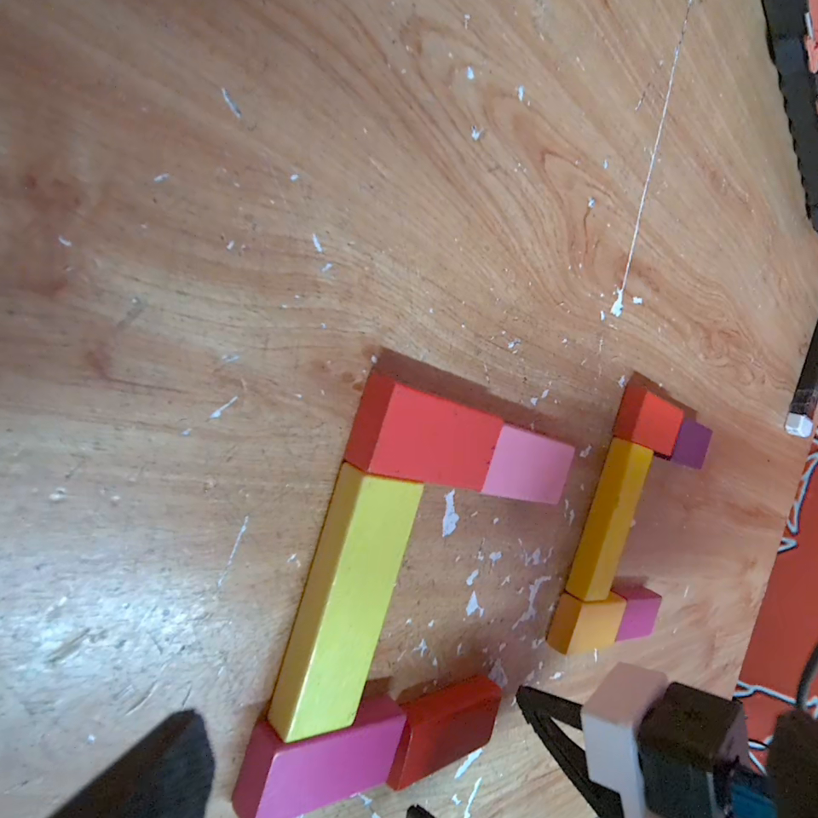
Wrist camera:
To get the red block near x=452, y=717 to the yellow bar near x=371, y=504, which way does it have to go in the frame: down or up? Up
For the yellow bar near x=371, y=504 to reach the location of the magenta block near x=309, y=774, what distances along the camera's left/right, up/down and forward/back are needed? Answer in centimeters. 2.3 centimeters left, 9.0 centimeters down and 0.7 centimeters forward
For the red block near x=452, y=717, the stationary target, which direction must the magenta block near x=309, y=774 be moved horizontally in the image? Right
